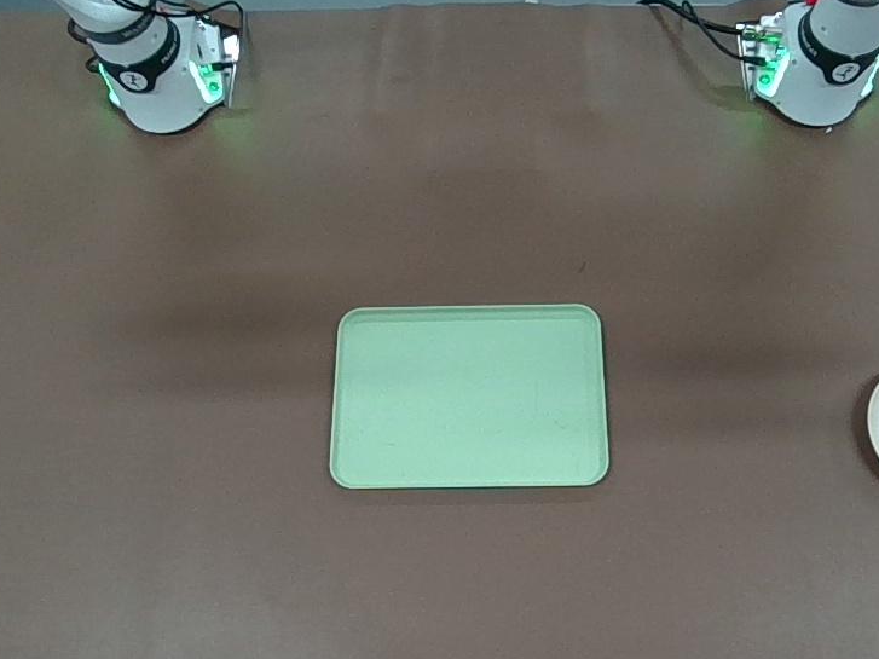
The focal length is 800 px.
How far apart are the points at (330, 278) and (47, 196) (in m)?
0.483
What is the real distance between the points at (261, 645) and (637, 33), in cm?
113.0
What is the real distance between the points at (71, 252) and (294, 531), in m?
0.576
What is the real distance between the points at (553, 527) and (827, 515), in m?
0.369
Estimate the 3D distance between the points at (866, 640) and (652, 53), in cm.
96.2
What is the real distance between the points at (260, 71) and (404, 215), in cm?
38.2
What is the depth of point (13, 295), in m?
1.206
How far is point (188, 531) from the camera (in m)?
1.077
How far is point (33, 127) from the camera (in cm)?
131.3
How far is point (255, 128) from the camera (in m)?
1.309
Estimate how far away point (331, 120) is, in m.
1.313
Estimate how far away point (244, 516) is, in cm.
108.3
